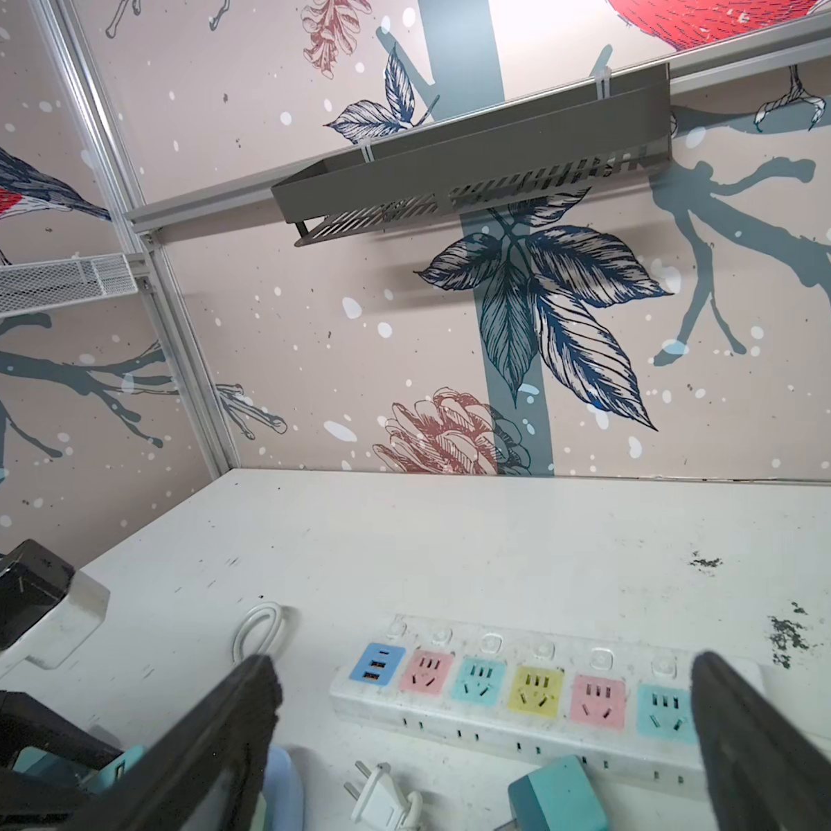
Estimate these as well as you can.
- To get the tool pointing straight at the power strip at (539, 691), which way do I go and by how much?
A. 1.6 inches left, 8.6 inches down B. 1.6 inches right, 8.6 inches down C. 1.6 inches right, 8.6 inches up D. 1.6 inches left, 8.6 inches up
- B.
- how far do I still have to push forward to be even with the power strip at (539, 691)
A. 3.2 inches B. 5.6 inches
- B.
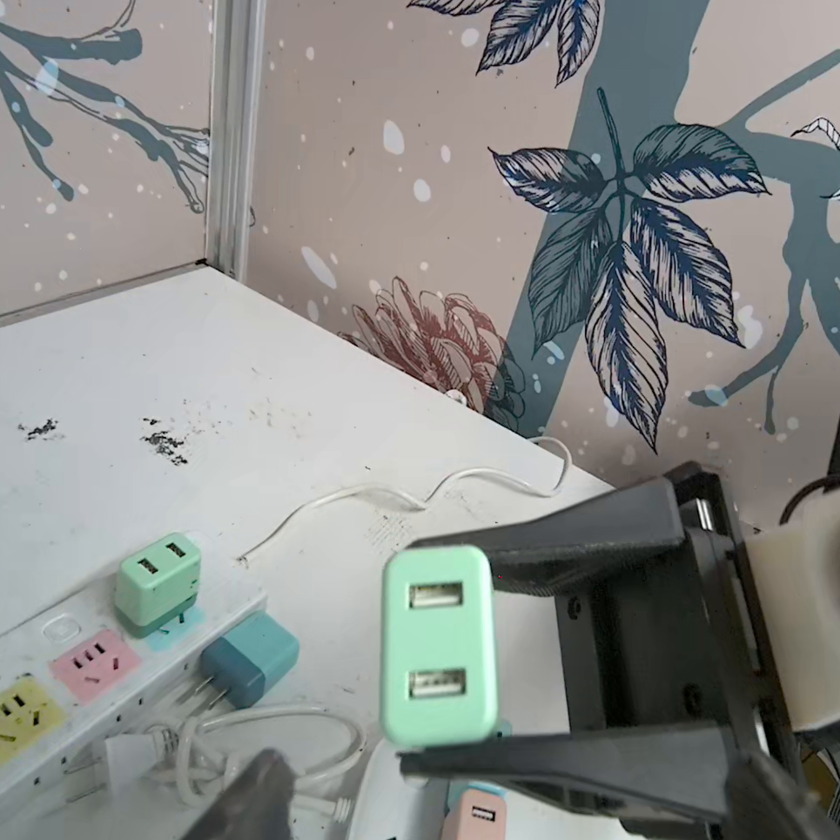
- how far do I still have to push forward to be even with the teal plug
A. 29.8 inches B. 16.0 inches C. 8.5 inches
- C.
